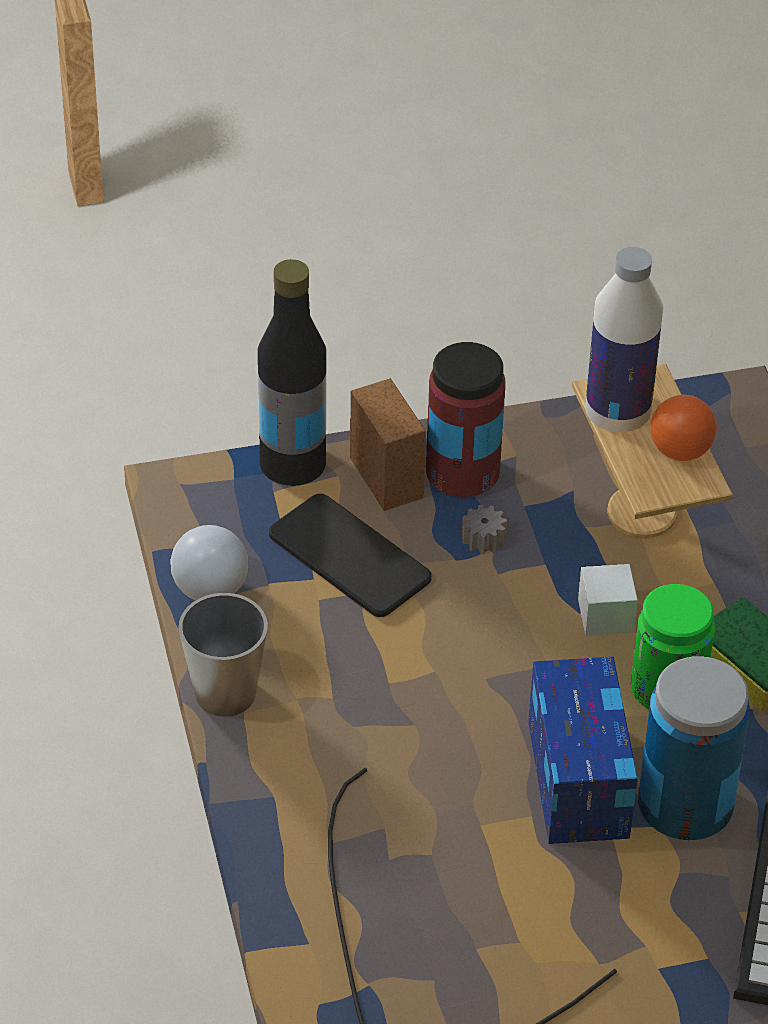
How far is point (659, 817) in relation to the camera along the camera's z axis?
7.682 feet

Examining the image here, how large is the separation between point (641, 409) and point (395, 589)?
0.26 metres

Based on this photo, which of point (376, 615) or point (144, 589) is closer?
point (376, 615)

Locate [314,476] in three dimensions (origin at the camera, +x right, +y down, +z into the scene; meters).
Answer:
(-0.062, -0.032, 2.623)

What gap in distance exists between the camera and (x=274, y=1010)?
7.341 ft

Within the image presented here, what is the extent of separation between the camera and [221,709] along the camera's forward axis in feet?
7.96

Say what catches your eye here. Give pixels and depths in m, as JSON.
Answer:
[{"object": "cup", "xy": [224, 651], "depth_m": 2.453}, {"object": "gear", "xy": [484, 529], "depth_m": 2.558}]

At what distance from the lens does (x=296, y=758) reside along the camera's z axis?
2407 millimetres

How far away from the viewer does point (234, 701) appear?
2.42 meters

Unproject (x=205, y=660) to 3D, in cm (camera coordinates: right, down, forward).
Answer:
(-14.5, 12.1, 237.2)

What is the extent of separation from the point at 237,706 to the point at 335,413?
1573 millimetres

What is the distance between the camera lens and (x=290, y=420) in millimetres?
2561

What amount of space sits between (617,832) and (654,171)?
2137mm

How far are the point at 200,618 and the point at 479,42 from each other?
90.20 inches

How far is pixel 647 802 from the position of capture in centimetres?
234.6

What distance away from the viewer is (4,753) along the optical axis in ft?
11.67

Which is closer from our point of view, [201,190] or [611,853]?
[611,853]

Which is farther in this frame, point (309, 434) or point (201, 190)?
point (201, 190)
